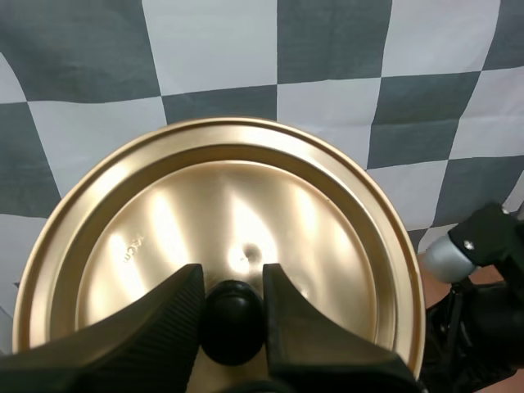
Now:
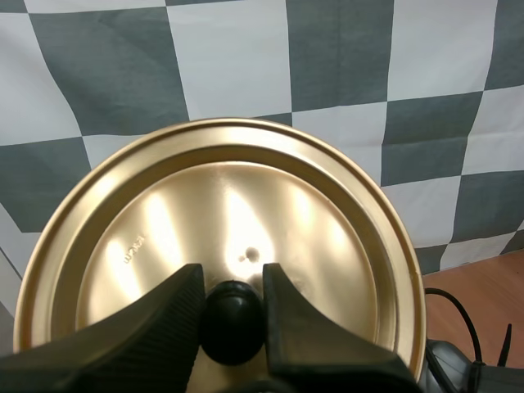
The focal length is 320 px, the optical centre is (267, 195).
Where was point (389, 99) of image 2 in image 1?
[383, 75]
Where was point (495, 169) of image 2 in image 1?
[482, 155]
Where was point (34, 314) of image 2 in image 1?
moved
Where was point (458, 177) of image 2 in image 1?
[445, 161]
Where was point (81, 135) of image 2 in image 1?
[26, 100]
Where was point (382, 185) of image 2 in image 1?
[370, 169]
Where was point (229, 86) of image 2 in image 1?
[207, 50]
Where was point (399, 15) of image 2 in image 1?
out of view
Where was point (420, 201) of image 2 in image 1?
[405, 184]
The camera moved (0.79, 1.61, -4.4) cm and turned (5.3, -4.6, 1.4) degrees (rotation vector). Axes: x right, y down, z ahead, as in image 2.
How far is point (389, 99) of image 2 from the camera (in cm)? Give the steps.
Match in image 1: (383, 75)
Lens distortion: small
Without the rotation = (383, 75) rotated by (-5.3, 4.6, -1.4) degrees = (406, 101)
Shift in x = 406 − 389 = 17 px
Pixels from centre = 406 − 267 = 139 px
Depth = (focal length × move right − pixels from centre × move ahead) ÷ shift = (320 × 0.79 − 139 × (-4.4)) ÷ 17 = (252.8 − (-611.6)) ÷ 17 = 864.4 ÷ 17 = 50.8 cm
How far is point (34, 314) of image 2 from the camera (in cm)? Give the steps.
Match in image 1: it moved, so can't triangulate
Depth by eye ≈ 13.0 cm
